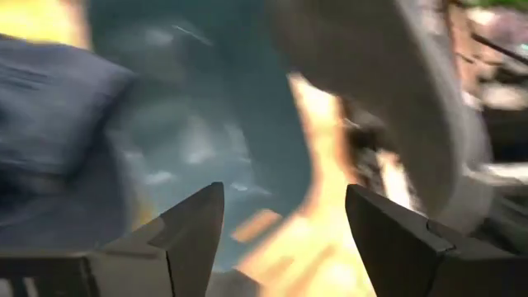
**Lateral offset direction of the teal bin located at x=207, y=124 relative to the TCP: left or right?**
From what I can see, left.

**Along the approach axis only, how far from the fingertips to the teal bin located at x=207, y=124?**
Approx. 10.2 inches.

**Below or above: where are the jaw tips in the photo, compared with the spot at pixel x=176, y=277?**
The jaw tips appear above the spot at pixel x=176, y=277 in the photo.

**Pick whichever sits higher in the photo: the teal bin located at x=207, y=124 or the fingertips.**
The teal bin located at x=207, y=124 is higher in the photo.

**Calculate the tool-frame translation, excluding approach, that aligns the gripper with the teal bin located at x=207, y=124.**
Shift 3.6 inches left and 1.4 inches down.

